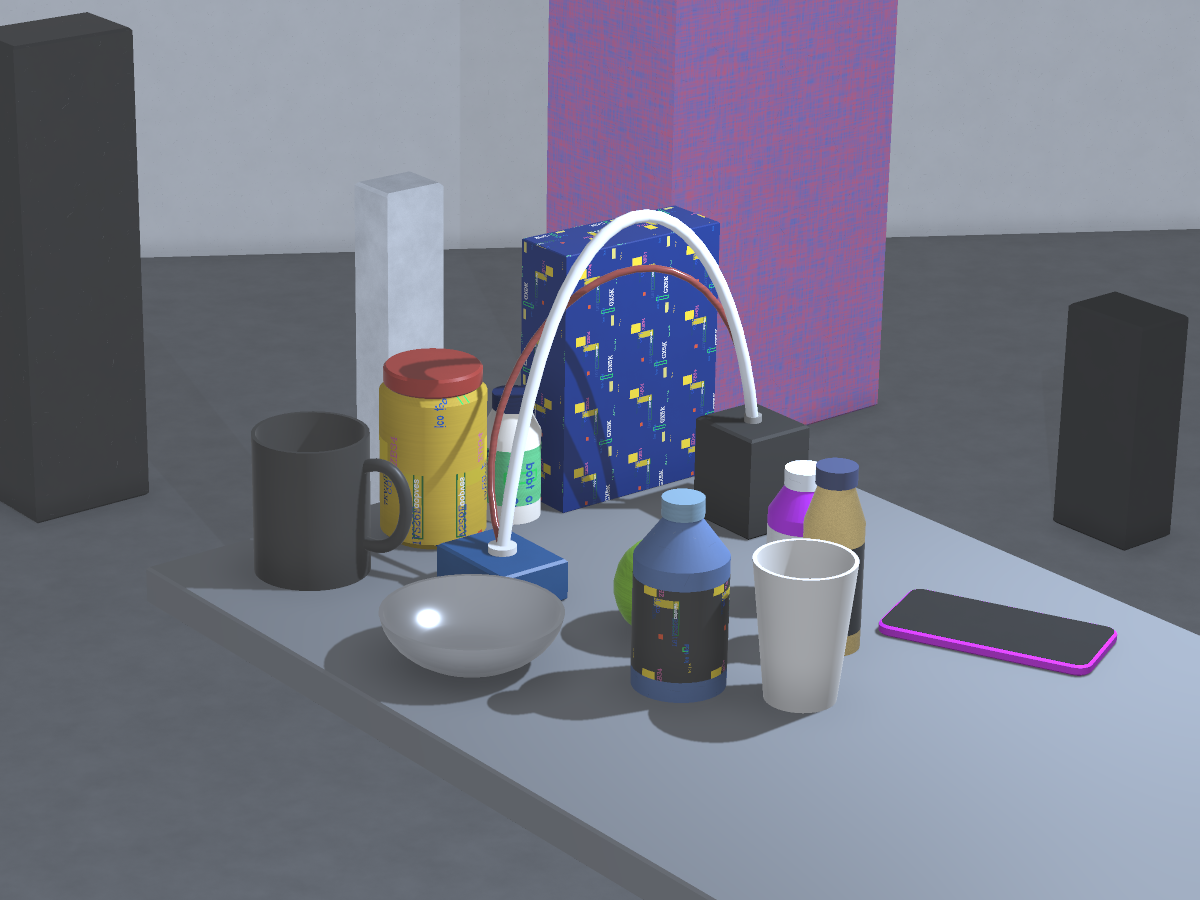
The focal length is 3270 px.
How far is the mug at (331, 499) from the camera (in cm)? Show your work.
Physical size ≈ 13.5 cm
Edges: (330, 412), (334, 588)
Apparent size = √((334 - 330)² + (588 - 412)²) = 176 px
Distance = focal length × physical size / apparent size = 3270 × 13.5 / 176 = 250.8 cm
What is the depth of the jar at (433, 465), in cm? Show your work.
Physical size ≈ 15.2 cm
Edges: (433, 348), (433, 548)
Apparent size = 548 - 348 = 200 px
Distance = focal length × physical size / apparent size = 3270 × 15.2 / 200 = 248.5 cm
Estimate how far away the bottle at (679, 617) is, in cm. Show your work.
Physical size ≈ 14.7 cm
Edges: (677, 702), (684, 489)
Apparent size = √((684 - 677)² + (702 - 489)²) = 213 px
Distance = focal length × physical size / apparent size = 3270 × 14.7 / 213 = 225.7 cm
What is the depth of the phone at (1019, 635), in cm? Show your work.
Physical size ≈ 16.0 cm
Edges: (891, 609), (1105, 654)
Apparent size = √((1105 - 891)² + (654 - 609)²) = 219 px
Distance = focal length × physical size / apparent size = 3270 × 16.0 / 219 = 238.9 cm
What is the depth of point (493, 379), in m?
5.336
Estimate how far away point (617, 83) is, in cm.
486.5
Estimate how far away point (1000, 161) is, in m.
6.067
